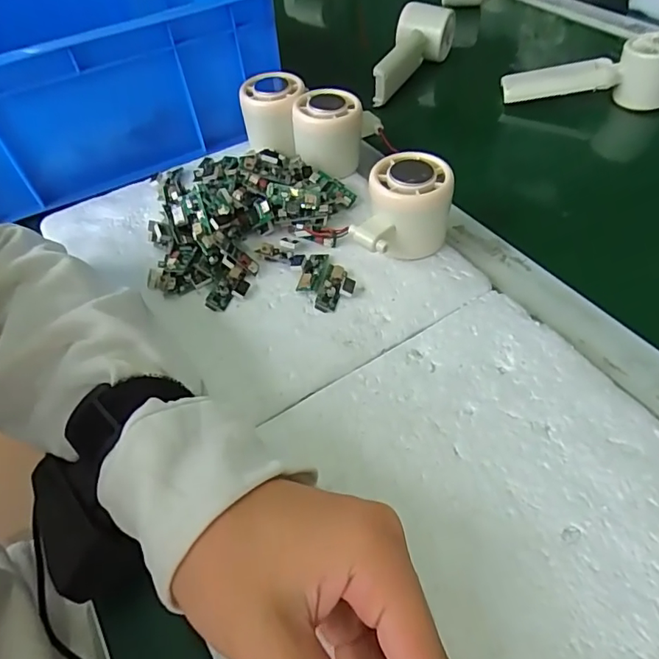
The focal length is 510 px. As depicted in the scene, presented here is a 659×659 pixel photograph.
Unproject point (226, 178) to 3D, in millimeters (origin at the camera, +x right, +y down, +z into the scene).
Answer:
(-79, -116, 387)

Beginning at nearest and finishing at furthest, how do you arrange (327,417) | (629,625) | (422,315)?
1. (629,625)
2. (327,417)
3. (422,315)

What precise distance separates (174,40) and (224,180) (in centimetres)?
11.9

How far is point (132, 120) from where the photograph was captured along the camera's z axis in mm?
427

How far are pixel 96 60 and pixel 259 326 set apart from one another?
9.45 inches

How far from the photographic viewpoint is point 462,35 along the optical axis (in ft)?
2.21

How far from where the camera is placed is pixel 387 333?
1.067 feet

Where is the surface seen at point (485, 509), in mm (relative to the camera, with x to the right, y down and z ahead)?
(76, 88, 253)

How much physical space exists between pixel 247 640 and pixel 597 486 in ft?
0.60

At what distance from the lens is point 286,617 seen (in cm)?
17.0

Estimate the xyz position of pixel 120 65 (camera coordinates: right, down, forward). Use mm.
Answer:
(-160, -202, 384)

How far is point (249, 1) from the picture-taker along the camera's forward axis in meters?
0.39

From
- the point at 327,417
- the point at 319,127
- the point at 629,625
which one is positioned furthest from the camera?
the point at 319,127

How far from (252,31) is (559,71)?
0.31 m

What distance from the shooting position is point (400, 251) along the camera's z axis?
358 millimetres

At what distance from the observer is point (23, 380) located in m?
0.26

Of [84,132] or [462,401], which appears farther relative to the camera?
[84,132]

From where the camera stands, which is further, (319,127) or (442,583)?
(319,127)

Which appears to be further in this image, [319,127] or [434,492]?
[319,127]

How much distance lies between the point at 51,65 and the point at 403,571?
0.40m

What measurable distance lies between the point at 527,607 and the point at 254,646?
125mm

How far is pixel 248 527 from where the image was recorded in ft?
0.60

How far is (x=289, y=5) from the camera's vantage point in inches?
32.09
